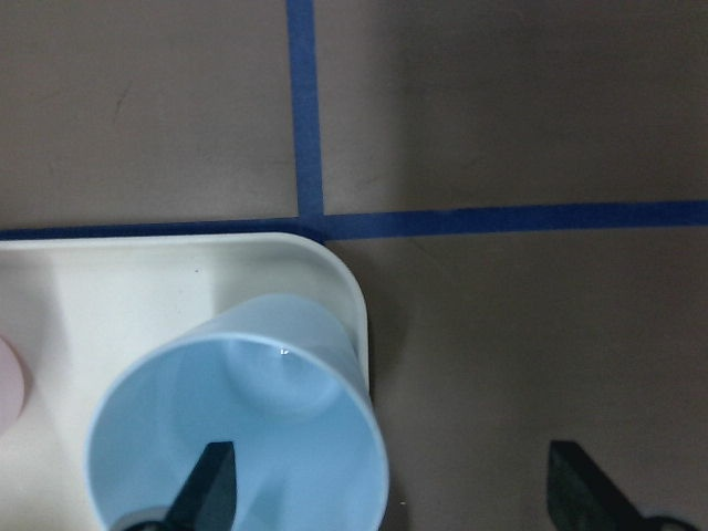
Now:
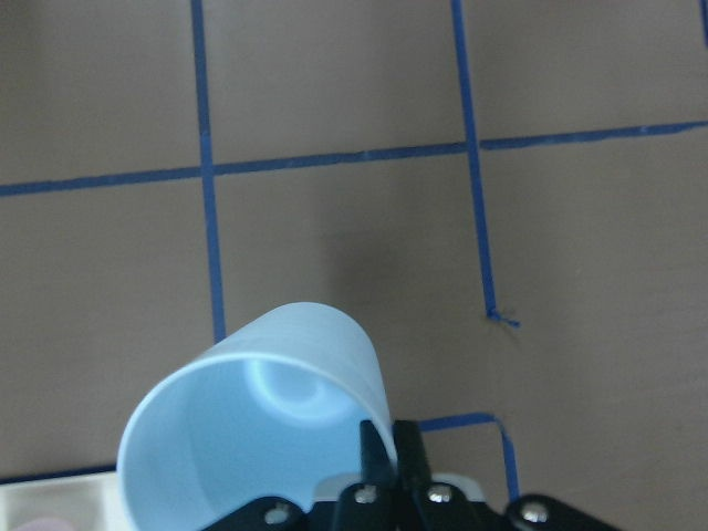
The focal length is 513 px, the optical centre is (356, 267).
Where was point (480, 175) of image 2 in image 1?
out of view
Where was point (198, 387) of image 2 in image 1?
moved
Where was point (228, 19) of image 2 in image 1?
out of view
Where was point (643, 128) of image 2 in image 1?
out of view
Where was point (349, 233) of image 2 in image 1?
out of view
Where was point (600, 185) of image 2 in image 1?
out of view
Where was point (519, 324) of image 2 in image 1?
out of view
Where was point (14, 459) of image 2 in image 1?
out of view
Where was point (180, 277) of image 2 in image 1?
out of view
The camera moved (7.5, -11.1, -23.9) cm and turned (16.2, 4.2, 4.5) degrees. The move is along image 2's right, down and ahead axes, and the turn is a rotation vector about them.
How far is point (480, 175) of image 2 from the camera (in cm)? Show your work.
In image 1: out of view, so can't triangulate
Estimated depth: about 47.1 cm
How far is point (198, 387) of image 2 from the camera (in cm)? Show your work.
In image 1: it moved, so can't triangulate
Estimated depth: about 17.4 cm
